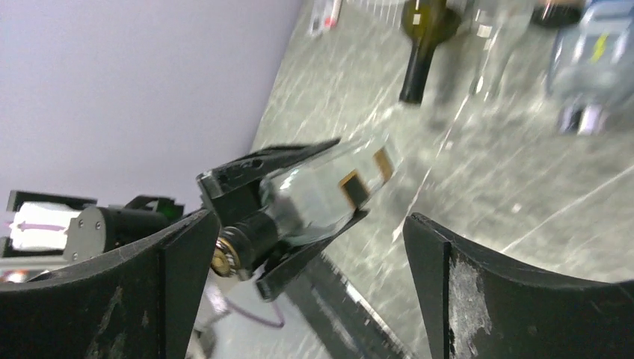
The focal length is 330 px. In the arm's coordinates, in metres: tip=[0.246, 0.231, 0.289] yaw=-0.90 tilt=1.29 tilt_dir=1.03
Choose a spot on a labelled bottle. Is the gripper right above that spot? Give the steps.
Labelled bottle: pixel (591, 78)
Spot straight below the gripper: (534, 241)
Error right in the picture ~ 0.079 m
Error up in the picture ~ 0.121 m
Picture right, in the arm's axes = (cos(yaw), sin(yaw)) = (cos(-0.90), sin(-0.90)) = (0.622, -0.783)
Picture up, in the arm's axes = (-sin(yaw), cos(yaw)) = (0.783, 0.622)
Move = error right * picture right + error up * picture up = 0.079 * (0.622, -0.783) + 0.121 * (0.783, 0.622) = (0.144, 0.013) m
Target = tip + move = (0.246, 0.231) + (0.144, 0.013) = (0.390, 0.244) m
Length of the move = sqrt(0.144**2 + 0.013**2) = 0.145 m
Lined up (within 0.02 m)? 0.145 >= 0.02, so no
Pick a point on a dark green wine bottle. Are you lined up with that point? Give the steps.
Dark green wine bottle: pixel (430, 22)
Spot straight below the gripper: (534, 241)
Error right in the picture ~ -0.053 m
Error up in the picture ~ 0.259 m
Picture right, in the arm's axes = (cos(yaw), sin(yaw)) = (cos(-0.90), sin(-0.90)) = (0.622, -0.783)
Picture up, in the arm's axes = (-sin(yaw), cos(yaw)) = (0.783, 0.622)
Move = error right * picture right + error up * picture up = -0.053 * (0.622, -0.783) + 0.259 * (0.783, 0.622) = (0.170, 0.203) m
Target = tip + move = (0.246, 0.231) + (0.170, 0.203) = (0.416, 0.434) m
Length of the move = sqrt(0.170**2 + 0.203**2) = 0.265 m
Lined up (within 0.02 m)? 0.265 >= 0.02, so no
